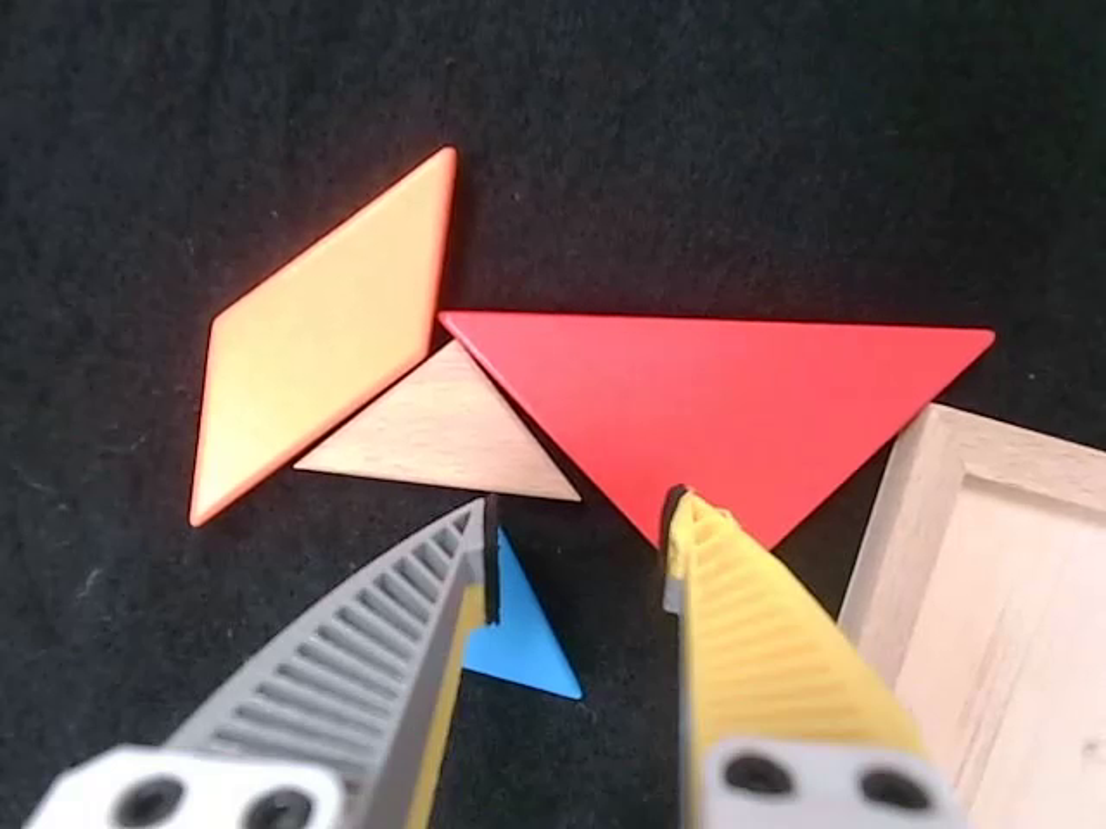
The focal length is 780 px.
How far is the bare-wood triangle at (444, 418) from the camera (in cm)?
12.9
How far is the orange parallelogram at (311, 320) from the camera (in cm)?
12.4
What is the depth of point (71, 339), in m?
0.134
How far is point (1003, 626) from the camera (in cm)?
14.3
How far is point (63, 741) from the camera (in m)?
0.140
